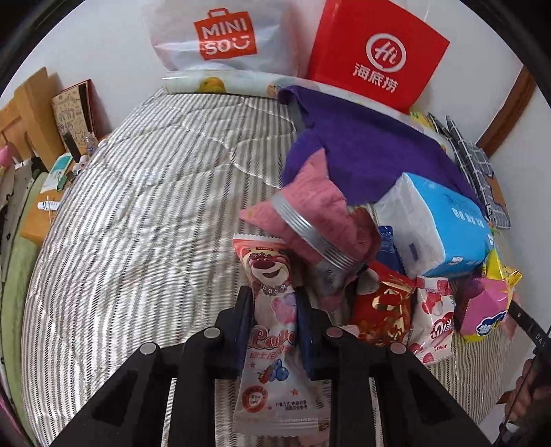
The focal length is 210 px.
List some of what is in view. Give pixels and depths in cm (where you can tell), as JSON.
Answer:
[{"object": "metal ring", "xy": [310, 224]}, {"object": "pink-and-yellow packet", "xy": [482, 309]}, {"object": "striped quilt", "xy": [137, 207], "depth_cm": 14.9}, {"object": "pink bear-print snack packet", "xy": [271, 344], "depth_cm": 9.3}, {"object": "blue tissue pack", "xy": [444, 219], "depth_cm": 12.4}, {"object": "strawberry packet", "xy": [433, 319], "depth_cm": 11.3}]

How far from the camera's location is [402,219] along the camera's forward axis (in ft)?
0.513

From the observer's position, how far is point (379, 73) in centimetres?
27.2

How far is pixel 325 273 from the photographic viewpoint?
0.398ft

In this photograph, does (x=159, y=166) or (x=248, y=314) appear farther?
(x=159, y=166)

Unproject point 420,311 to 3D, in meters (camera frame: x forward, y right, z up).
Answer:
(0.121, 0.110, -0.053)

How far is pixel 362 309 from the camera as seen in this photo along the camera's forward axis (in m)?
0.121

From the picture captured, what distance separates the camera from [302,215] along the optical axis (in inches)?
4.55

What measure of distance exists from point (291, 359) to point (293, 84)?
346 millimetres

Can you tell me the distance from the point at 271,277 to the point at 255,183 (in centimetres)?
10.0

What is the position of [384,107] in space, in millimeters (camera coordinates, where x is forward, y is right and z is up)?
(298, 212, 247)

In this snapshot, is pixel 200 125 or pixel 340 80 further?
pixel 340 80

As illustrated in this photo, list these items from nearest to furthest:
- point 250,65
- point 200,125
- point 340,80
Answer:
point 200,125 < point 250,65 < point 340,80

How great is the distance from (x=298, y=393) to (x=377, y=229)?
0.100m

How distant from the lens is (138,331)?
10.2 centimetres

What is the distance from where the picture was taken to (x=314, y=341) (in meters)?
0.074

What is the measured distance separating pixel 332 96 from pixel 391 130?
0.131 meters

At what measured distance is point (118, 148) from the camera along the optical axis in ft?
0.601
